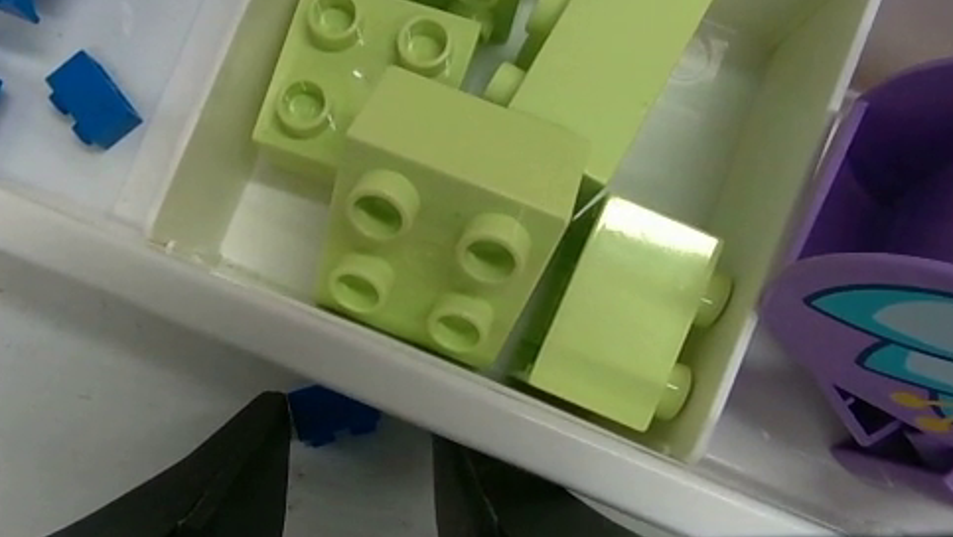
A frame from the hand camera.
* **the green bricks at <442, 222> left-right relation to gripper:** right
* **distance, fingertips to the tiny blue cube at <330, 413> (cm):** 0.6
